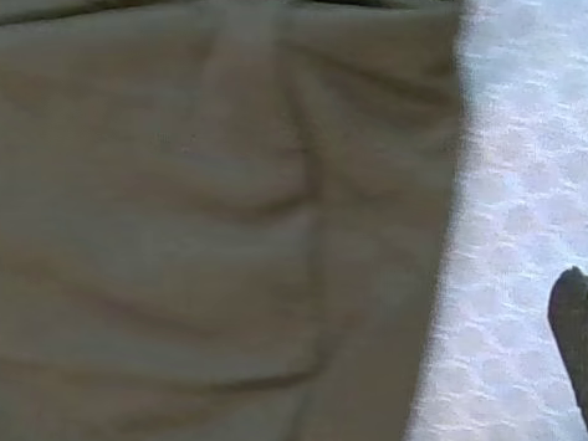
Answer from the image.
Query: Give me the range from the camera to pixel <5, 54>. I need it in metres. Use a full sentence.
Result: From the viewpoint of this photo, pixel <5, 54> is 0.194 metres away.
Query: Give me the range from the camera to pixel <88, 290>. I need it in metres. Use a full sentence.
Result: From the viewpoint of this photo, pixel <88, 290> is 0.199 metres away.
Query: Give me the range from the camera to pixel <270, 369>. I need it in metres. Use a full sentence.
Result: From the viewpoint of this photo, pixel <270, 369> is 0.190 metres away.
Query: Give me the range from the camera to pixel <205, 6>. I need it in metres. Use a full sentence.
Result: From the viewpoint of this photo, pixel <205, 6> is 0.179 metres away.
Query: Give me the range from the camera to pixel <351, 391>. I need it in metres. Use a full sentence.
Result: From the viewpoint of this photo, pixel <351, 391> is 0.186 metres away.
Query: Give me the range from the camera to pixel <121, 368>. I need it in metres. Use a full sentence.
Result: From the viewpoint of this photo, pixel <121, 368> is 0.201 metres away.
